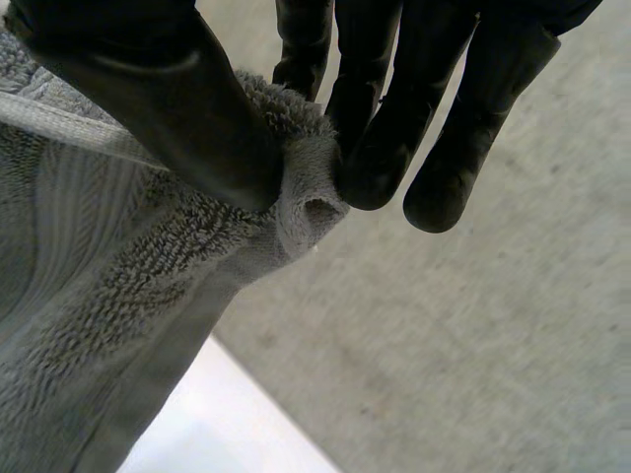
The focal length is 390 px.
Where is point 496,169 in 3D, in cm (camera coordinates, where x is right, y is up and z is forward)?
(28.9, 9.9, 60.7)

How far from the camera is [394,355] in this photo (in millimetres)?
639

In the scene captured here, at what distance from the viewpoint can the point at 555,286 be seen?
580 mm

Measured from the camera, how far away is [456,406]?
2.003ft

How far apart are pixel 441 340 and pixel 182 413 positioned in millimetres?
400

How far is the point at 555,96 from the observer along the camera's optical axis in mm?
588

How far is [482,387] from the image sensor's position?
60.2 cm

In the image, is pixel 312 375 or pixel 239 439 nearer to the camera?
pixel 239 439

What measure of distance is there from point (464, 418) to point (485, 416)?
3.1 cm

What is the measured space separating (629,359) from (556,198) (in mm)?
250

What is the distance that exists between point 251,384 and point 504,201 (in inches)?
20.50

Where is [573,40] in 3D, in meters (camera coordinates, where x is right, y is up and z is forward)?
(0.396, 0.292, 0.584)

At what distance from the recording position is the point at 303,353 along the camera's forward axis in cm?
68.0

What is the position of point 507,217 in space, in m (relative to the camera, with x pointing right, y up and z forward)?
(0.303, 0.025, 0.601)

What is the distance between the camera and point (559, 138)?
0.585 metres

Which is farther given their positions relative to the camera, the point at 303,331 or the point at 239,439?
the point at 303,331

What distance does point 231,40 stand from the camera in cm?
73.8

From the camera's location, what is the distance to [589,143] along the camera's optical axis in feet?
1.884

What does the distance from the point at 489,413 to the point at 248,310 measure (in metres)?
0.429

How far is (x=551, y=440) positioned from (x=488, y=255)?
28.9 cm
